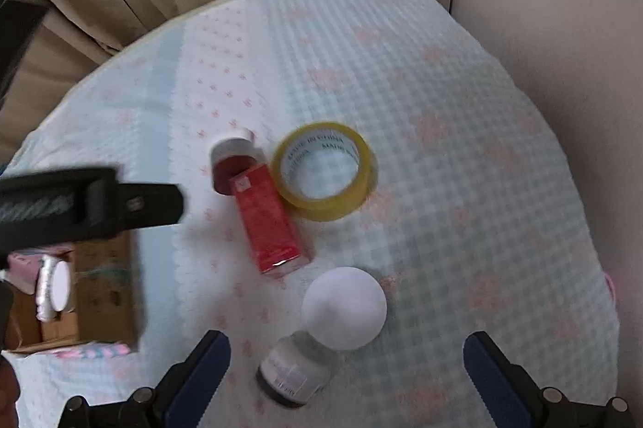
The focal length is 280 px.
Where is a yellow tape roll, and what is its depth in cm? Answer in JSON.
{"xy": [327, 134], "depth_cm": 26.0}
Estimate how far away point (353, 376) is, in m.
0.228
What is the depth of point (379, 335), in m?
0.234
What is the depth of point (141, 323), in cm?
25.3
